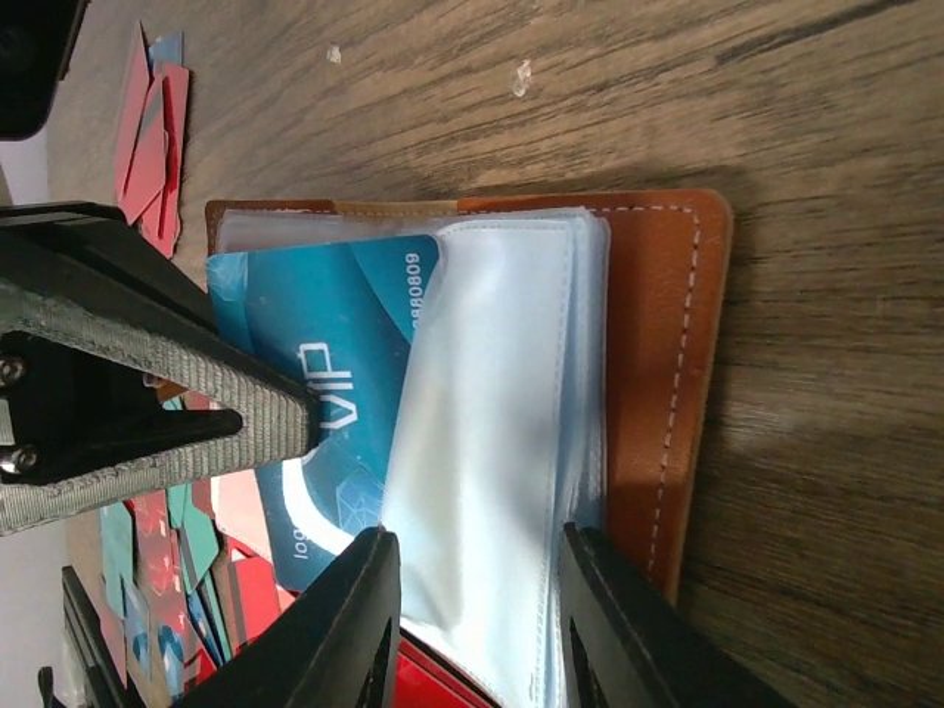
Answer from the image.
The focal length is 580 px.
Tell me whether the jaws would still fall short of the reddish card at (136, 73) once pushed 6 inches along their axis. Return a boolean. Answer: true
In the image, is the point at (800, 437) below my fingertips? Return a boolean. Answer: false
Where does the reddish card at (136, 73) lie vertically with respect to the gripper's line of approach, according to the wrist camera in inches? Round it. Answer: up by 3
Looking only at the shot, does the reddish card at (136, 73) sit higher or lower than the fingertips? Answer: higher
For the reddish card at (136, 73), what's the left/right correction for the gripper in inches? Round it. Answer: left by 7
